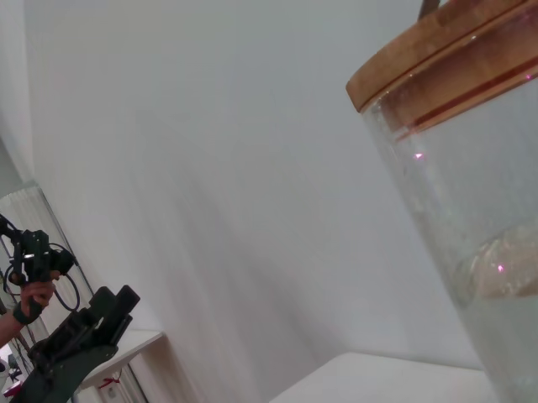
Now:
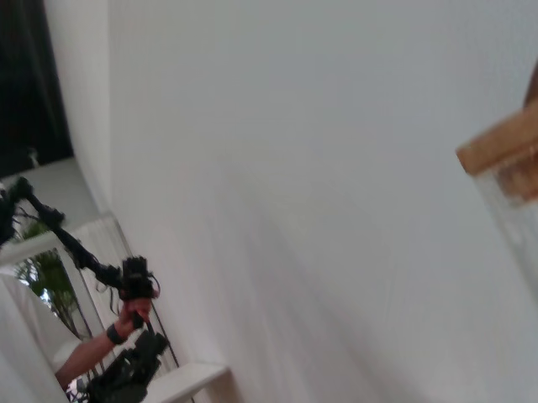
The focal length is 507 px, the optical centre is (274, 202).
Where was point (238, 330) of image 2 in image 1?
[171, 295]
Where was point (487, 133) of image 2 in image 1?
[368, 62]
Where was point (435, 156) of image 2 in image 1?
[352, 109]
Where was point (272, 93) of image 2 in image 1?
[192, 47]
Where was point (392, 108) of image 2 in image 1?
[310, 61]
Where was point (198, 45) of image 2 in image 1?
out of view
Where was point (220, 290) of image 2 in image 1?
[151, 256]
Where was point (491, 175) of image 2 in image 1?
[376, 108]
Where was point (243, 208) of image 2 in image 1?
[169, 171]
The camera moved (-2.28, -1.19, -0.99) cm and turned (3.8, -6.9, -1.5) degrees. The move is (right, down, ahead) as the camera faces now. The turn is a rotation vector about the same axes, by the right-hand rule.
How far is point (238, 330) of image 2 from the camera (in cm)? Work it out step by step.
In image 1: (171, 295)
Lens distortion: small
Corrected for the turn = (171, 295) rotated by (-3.8, 6.9, 1.5) degrees = (230, 326)
Disparity in x = 230 - 238 = -8 px, too small to triangulate
Depth: about 155.0 cm
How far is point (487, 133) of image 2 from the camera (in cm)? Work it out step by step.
In image 1: (368, 62)
Lens distortion: small
Corrected for the turn = (368, 62) rotated by (-3.8, 6.9, 1.5) degrees = (434, 97)
Disparity in x = 434 - 487 = -53 px
Pixels from centre = 434 - 274 = 160 px
Depth = (focal length * move right - pixels from centre * move ahead) / disparity = (507 * (-2.28) - 160 * (-0.99)) / (-53) = (-1155.96 - (-158.4)) / (-53) = -997.56 / (-53) = 18.8 cm
